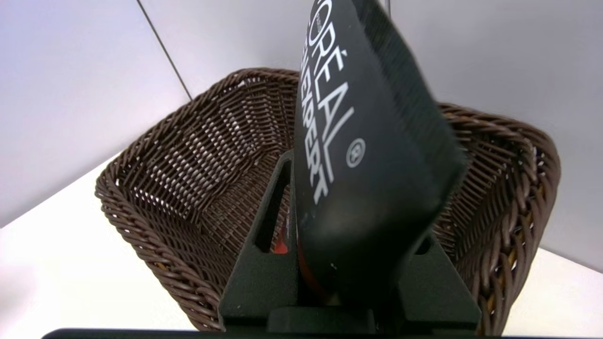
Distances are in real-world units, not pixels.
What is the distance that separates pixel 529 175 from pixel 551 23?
0.08 metres

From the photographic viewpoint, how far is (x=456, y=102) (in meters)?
0.21

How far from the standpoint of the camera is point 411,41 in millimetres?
208

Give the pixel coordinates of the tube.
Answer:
(367, 155)

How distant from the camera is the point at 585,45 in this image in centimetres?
14.9

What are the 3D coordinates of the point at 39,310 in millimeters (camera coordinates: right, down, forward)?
(-260, 136, 298)

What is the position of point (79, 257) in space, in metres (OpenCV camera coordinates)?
(-0.250, 0.096, 0.337)

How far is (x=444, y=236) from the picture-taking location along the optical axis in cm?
24.6

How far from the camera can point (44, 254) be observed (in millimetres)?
353

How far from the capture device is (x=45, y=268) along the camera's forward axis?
33.7 centimetres

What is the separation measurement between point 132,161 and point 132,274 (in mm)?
118

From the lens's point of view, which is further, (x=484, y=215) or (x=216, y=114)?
(x=216, y=114)

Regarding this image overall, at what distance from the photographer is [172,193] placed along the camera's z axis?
0.30 metres

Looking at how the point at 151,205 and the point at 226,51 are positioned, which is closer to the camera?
the point at 151,205

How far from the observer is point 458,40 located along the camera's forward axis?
18.7 cm

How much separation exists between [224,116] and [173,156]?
68 mm

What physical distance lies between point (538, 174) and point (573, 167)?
53 millimetres

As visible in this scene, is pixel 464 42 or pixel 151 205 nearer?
pixel 464 42
